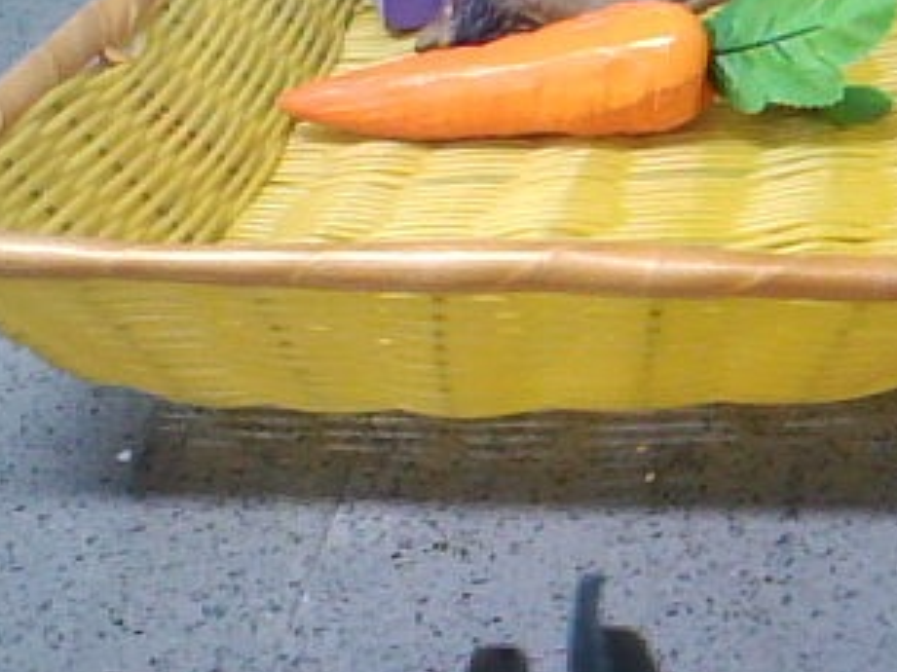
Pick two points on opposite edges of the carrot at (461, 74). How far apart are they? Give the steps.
Real span: about 13.0 cm
Endpoints: (315, 80), (707, 64)
Apparent span = sqrt((707 - 315)^2 + (80 - 64)^2) = 392 px
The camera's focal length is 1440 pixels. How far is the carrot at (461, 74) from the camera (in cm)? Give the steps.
Distance = focal length * real span / apparent span = 1440 * 13.0 / 392 = 47.8 cm
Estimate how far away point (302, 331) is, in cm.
31.1
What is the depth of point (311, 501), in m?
0.35
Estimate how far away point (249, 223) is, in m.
0.44
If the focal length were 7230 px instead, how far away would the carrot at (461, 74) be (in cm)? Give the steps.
Distance = focal length * real span / apparent span = 7230 * 13.0 / 392 = 239.8 cm
